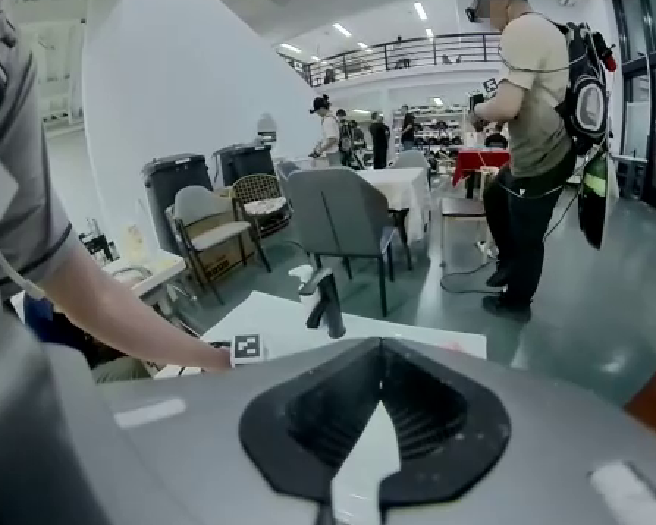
From the lens, pixel (206, 292) is about 1.79 m away.
The distance from the camera to pixel (190, 194) is 1.60 m.
Looking at pixel (270, 311) and pixel (348, 229), what sits nearer the lens is pixel (270, 311).
The real-world distance between pixel (206, 292) and pixel (536, 273) is approximately 2.25 m.
